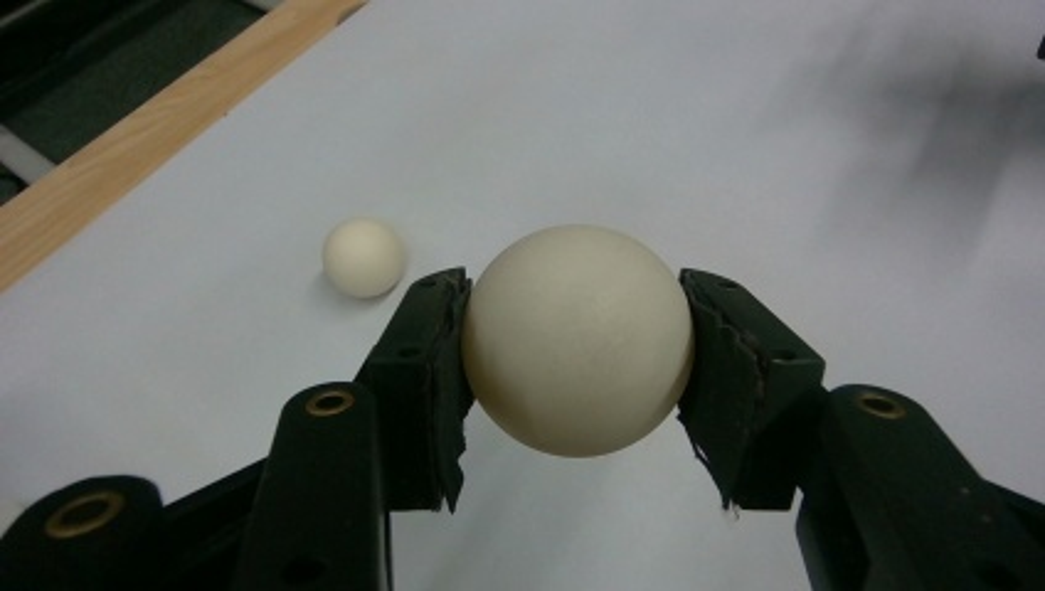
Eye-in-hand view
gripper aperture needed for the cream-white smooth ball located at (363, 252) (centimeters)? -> about 3.8 cm
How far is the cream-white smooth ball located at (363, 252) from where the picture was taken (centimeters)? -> about 25.4 cm
